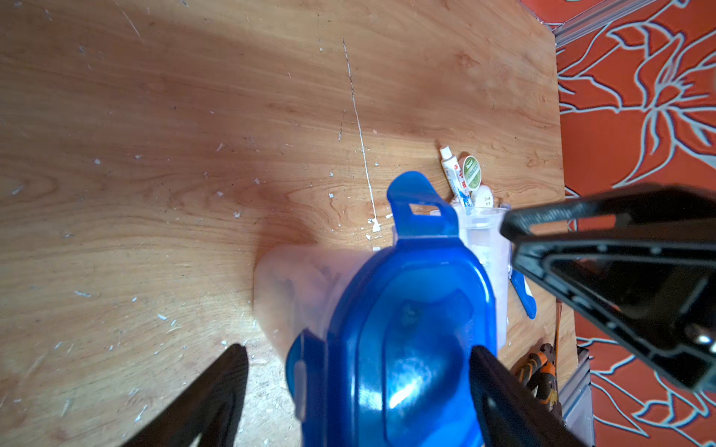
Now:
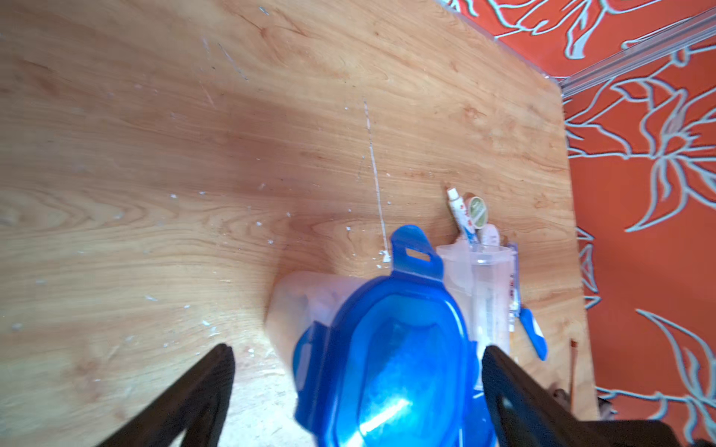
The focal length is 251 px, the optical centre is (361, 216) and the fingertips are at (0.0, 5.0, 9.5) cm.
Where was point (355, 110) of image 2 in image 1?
[333, 52]
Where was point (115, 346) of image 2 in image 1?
[39, 357]
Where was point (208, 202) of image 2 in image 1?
[148, 169]
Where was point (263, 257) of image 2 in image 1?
[229, 234]
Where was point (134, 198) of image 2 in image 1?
[37, 166]
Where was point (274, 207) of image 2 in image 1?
[238, 172]
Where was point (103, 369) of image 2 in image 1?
[26, 386]
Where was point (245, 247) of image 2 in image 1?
[204, 223]
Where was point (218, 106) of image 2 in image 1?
[148, 40]
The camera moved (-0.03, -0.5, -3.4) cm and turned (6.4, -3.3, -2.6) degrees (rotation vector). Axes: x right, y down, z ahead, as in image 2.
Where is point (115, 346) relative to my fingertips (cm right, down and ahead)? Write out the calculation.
In image 1: (39, 357)
Lens distortion: small
Corrected for the turn = (39, 357) rotated by (-6.4, 3.3, 2.6) degrees = (49, 370)
Shift in x = 49 - 115 = -66 px
Pixels from centre = 49 - 361 = -312 px
Depth = (focal length · move right - pixels from centre · move ahead) / shift = (251 · (-0.03) - (-312) · (-3.4)) / (-66) = (-7.53 - 1060.8) / (-66) = -1068.33 / (-66) = 16.2 cm
Right of the camera ≈ -15.9 cm
Down from the camera ≈ 7.9 cm
From the fingertips = (right, down, depth) - fingertips = (-15.9, 7.9, 16.2) - (0.0, 5.0, 9.5) = (-15.9, 2.9, 6.7) cm
If I closed now, would that point be between the fingertips? no
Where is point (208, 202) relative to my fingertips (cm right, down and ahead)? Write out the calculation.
In image 1: (148, 169)
Lens distortion: small
Corrected for the turn = (148, 169) rotated by (-6.4, 3.3, 2.6) degrees = (176, 190)
Shift in x = 176 - 208 = -32 px
Pixels from centre = 176 - 361 = -185 px
Depth = (focal length · move right - pixels from centre · move ahead) / shift = (251 · (-0.03) - (-185) · (-3.4)) / (-32) = (-7.53 - 629) / (-32) = -636.53 / (-32) = 19.9 cm
Right of the camera = (x - centre x) · depth / focal length = (208 - 361) · 19.9 / 251 = -12.1 cm
Down from the camera = (y - centre y) · depth / focal length = (202 - 216) · 19.9 / 251 = -1.1 cm
From the fingertips = (right, down, depth) - fingertips = (-12.1, -1.1, 19.9) - (0.0, 5.0, 9.5) = (-12.1, -6.1, 10.4) cm
If I closed now, would that point be between the fingertips? no
